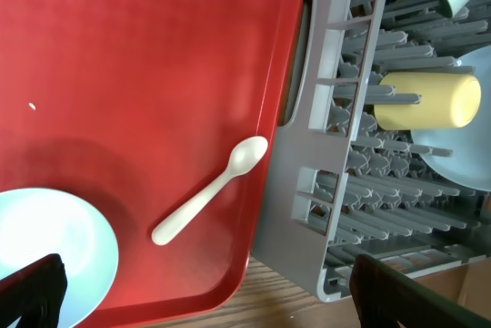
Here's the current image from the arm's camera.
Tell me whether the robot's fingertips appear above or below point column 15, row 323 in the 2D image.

Above.

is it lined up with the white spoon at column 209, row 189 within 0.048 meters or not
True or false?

False.

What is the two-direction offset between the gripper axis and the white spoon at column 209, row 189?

Left by 0.001 meters, down by 0.085 meters.

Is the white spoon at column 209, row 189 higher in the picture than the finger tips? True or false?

True.

